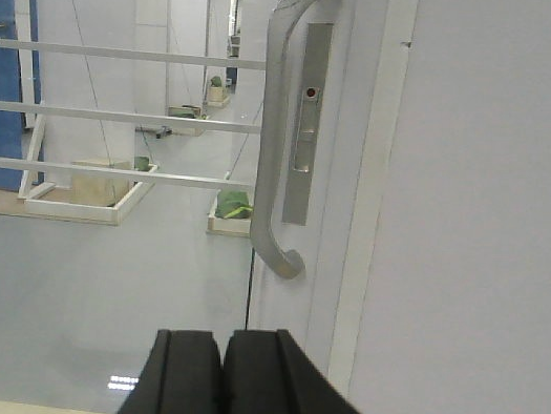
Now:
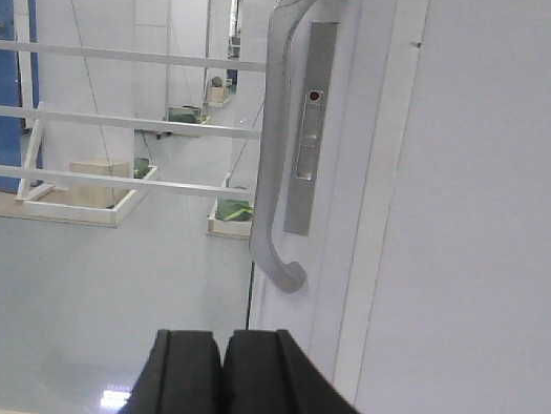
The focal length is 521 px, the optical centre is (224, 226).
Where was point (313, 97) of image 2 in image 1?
[310, 93]
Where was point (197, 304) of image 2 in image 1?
[200, 292]
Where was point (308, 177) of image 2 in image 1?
[305, 169]
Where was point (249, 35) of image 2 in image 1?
[248, 34]
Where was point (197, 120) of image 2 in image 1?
[197, 119]
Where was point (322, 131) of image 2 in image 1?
[319, 126]
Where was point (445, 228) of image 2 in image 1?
[435, 218]
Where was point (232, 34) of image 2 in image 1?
[231, 33]
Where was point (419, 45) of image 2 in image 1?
[409, 45]
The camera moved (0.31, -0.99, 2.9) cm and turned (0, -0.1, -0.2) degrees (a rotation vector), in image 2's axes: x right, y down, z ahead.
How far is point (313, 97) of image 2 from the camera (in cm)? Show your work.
In image 1: (310, 93)
Lens distortion: small
With the camera's turn undone = (310, 93) rotated by (0, 0.1, 0.2) degrees = (311, 93)
Shift in y = 93 - 97 = -4 px, too small to triangulate
Estimated depth ≈ 51.6 cm
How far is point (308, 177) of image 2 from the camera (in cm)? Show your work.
In image 1: (305, 169)
Lens distortion: small
With the camera's turn undone = (305, 169) rotated by (0, 0.1, 0.2) degrees = (306, 169)
Shift in y = 169 - 177 = -8 px, too small to triangulate
Estimated depth ≈ 54.3 cm
